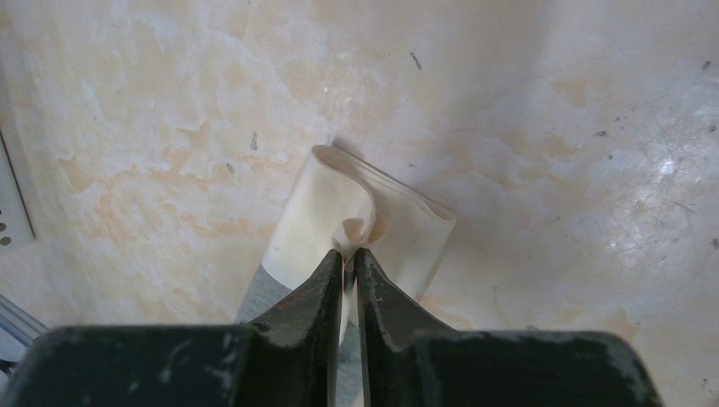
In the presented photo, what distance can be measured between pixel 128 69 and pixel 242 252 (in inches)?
4.87

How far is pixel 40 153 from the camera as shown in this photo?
0.955 feet

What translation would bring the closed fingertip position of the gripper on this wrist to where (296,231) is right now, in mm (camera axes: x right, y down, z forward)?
(-27, -8, 28)

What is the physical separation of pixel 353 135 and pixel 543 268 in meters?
0.093

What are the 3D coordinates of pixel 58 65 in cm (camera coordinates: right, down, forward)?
(-19.7, -9.2, 23.7)

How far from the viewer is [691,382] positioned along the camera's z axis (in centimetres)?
13.1

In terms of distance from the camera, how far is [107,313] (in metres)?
0.343

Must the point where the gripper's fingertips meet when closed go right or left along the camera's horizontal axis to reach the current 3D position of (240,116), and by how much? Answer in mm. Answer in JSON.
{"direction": "left", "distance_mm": 56}

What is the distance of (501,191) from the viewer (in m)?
0.137

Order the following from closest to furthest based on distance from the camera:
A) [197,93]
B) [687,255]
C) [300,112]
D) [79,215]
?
[687,255]
[300,112]
[197,93]
[79,215]

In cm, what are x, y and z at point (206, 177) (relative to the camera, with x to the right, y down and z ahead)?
(-8.8, -1.6, 21.0)

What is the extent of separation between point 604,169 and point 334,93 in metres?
0.104

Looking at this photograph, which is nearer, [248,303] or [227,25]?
[227,25]

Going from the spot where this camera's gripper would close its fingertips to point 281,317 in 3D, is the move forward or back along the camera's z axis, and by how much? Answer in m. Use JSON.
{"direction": "back", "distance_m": 0.069}

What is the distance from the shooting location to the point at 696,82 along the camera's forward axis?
10.2cm

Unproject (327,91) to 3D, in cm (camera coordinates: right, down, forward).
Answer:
(-1.4, -4.9, 15.6)

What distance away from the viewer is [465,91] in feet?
0.429

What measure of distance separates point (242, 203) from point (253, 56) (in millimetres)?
78

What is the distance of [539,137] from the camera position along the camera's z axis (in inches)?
4.93

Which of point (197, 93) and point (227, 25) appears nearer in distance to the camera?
point (227, 25)

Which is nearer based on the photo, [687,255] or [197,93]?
[687,255]

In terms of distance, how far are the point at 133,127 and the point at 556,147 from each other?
0.232 meters

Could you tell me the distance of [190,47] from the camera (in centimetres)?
18.1

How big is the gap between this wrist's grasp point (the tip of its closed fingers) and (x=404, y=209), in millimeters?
30

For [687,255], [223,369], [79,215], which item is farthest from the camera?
[79,215]

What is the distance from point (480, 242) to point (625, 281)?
5.1 cm

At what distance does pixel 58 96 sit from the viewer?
250 mm
